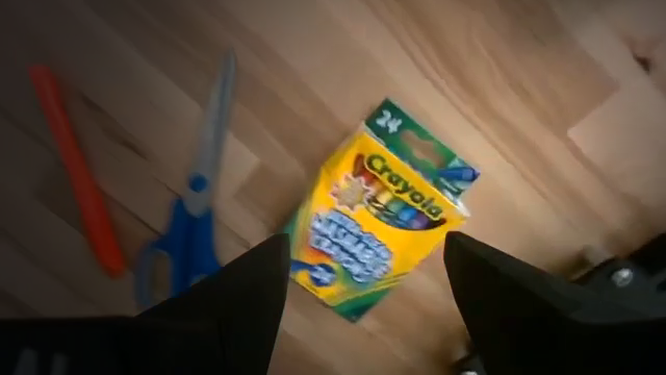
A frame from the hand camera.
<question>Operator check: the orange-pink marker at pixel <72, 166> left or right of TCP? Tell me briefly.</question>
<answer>My answer: left.</answer>
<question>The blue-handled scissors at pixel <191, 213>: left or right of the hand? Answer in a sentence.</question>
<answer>I'm going with left.</answer>
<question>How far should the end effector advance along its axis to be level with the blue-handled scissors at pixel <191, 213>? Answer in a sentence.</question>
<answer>That'd be 101 mm.</answer>
